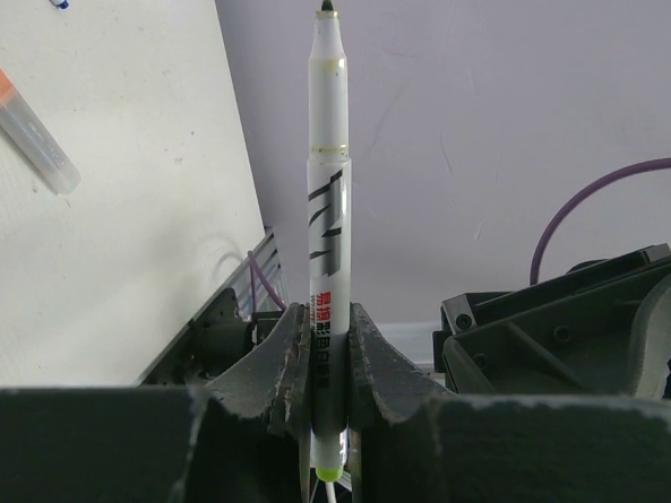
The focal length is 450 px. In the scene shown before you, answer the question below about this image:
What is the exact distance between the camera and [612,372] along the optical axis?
124 millimetres

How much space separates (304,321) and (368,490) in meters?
0.060

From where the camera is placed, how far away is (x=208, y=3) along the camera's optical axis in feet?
1.958

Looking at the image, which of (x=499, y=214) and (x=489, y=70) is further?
(x=499, y=214)

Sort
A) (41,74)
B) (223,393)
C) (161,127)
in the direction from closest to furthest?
(223,393)
(41,74)
(161,127)

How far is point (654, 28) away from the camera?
56.7 cm

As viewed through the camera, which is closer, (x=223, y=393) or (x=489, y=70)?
(x=223, y=393)

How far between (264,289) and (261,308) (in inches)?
1.23

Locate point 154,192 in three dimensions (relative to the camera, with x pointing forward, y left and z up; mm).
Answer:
(448, 184, 60)

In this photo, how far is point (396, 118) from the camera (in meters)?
0.671

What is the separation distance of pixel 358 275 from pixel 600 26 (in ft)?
1.640

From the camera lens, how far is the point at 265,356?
0.310 feet

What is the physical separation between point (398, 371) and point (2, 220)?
0.306m

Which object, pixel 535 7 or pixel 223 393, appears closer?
pixel 223 393

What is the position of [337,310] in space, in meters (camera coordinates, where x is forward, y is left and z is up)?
(0.109, -0.001, -0.014)

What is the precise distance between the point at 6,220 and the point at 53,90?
112 millimetres

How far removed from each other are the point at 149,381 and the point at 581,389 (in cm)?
39.8

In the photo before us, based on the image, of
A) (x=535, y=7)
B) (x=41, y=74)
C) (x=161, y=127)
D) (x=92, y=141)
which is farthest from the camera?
(x=535, y=7)

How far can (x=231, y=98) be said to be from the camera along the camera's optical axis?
64.8 cm

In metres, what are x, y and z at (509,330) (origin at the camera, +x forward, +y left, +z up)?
(0.152, -0.060, -0.027)

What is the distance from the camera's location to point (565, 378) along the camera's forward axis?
12.0cm

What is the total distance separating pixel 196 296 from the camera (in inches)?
20.28

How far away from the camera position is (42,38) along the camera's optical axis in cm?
32.6
